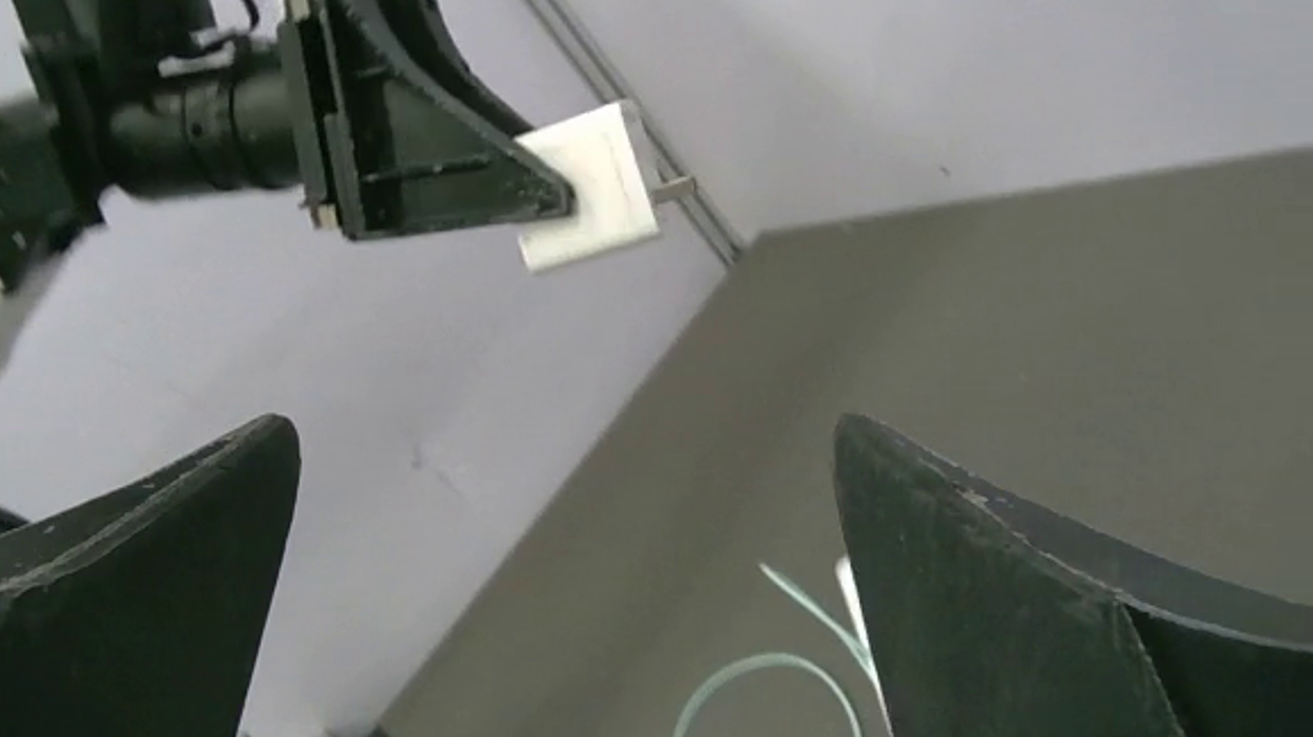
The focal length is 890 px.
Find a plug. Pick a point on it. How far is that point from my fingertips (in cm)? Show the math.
Where the fingertips would meet: pixel (564, 432), depth ≈ 14.9 cm
Plug: pixel (593, 189), depth ≈ 33.7 cm
Forward = object depth - fingertip depth = 33.7 - 14.9 = 18.8 cm
Right of the fingertips ≈ 0.6 cm
Down from the fingertips ≈ -6.6 cm
Distance = √(forward² + right² + down²) = √(18.8² + 0.6² + (-6.6)²) = 19.9 cm
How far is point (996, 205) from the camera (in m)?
0.836
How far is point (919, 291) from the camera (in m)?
0.811
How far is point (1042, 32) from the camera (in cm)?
70.8
